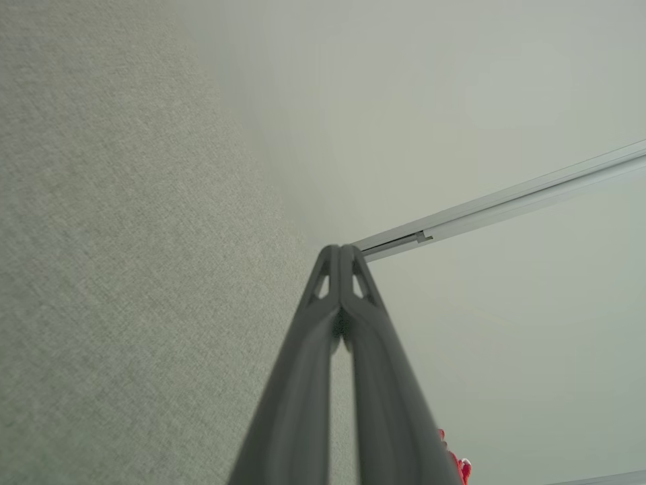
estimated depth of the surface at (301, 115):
66.1 cm
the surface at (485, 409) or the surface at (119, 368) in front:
the surface at (119, 368)
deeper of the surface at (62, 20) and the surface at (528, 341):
the surface at (528, 341)
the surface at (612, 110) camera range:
54.0 cm
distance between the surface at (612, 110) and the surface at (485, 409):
83.5 cm
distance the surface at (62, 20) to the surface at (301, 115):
48.5 cm
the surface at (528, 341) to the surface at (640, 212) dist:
38.9 cm
